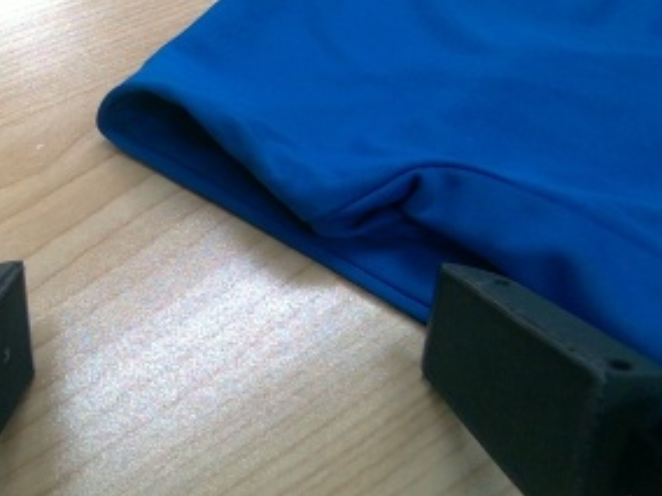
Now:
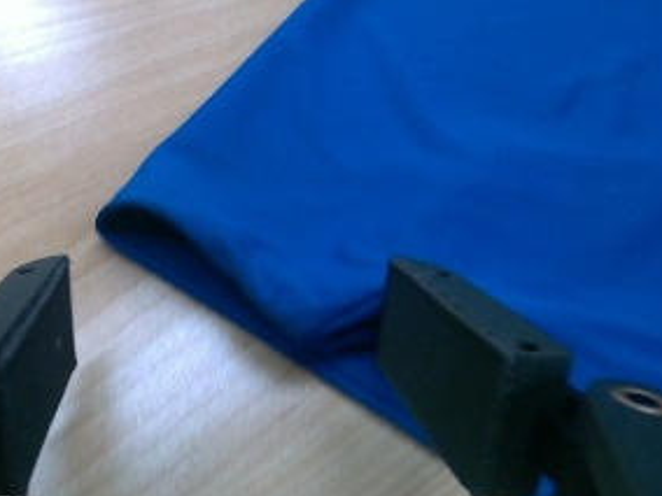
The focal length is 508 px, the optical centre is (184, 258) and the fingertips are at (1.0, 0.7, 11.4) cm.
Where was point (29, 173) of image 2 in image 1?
[27, 76]
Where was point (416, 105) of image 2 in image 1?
[435, 9]
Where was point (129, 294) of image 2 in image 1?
[132, 192]
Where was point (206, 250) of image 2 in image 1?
[216, 133]
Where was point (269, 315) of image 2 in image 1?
[283, 197]
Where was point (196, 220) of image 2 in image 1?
[207, 104]
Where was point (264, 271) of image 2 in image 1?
[276, 162]
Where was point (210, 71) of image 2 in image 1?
out of view
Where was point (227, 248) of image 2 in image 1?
[238, 131]
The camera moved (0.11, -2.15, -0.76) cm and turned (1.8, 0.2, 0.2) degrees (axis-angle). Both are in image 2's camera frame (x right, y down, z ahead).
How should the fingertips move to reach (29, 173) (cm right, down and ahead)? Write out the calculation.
Match in image 1: (27, 76)
Lens distortion: small
Without the rotation = (27, 76) rotated by (-1.8, -0.2, -0.2) degrees = (26, 94)
Parallax in y = 94 - 173 = -79 px
Pixels from centre = 94 - 258 = -164 px
Depth = (focal length * move down - pixels from centre * move ahead) / parallax = (508 * (-2.15) - (-164) * (-0.76)) / (-79) = (-1092.2 - 124.64) / (-79) = -1216.84 / (-79) = 15.4 cm
Right of the camera = (x - centre x) * depth / focal length = (29 - 184) * 15.4 / 508 = -4.7 cm
Down from the camera = (y - centre y) * depth / focal length = (173 - 258) * 15.4 / 508 = -2.6 cm
From the fingertips = (right, down, depth) - fingertips = (-4.7, -2.6, 15.4) - (1.0, 0.7, 11.4) = (-5.7, -3.3, 4.0) cm
Between the fingers? no
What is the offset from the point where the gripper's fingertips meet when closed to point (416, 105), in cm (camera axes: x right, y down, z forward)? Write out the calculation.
Match in image 1: (435, 9)
Lens distortion: small
Without the rotation = (435, 9) rotated by (-1.8, -0.2, -0.2) degrees = (428, 28)
Parallax in y = 28 - 105 = -77 px
Pixels from centre = 28 - 258 = -230 px
Depth = (focal length * move down - pixels from centre * move ahead) / parallax = (508 * (-2.15) - (-230) * (-0.76)) / (-77) = (-1092.2 - 174.8) / (-77) = -1267 / (-77) = 16.5 cm
Right of the camera = (x - centre x) * depth / focal length = (416 - 184) * 16.5 / 508 = 7.5 cm
Down from the camera = (y - centre y) * depth / focal length = (105 - 258) * 16.5 / 508 = -5.0 cm
From the fingertips = (right, down, depth) - fingertips = (7.5, -5.0, 16.5) - (1.0, 0.7, 11.4) = (6.5, -5.7, 5.1) cm
Between the fingers? no
